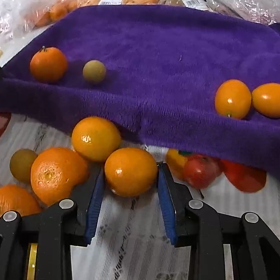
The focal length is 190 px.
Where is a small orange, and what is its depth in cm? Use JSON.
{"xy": [130, 171], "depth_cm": 10.4}
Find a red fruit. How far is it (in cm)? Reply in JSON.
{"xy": [199, 171], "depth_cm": 12.1}
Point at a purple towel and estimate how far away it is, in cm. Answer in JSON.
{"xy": [157, 46], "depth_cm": 22.7}
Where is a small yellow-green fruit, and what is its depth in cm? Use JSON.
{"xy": [94, 71], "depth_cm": 17.7}
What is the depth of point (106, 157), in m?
0.121
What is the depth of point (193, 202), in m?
0.078
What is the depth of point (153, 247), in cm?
9.7
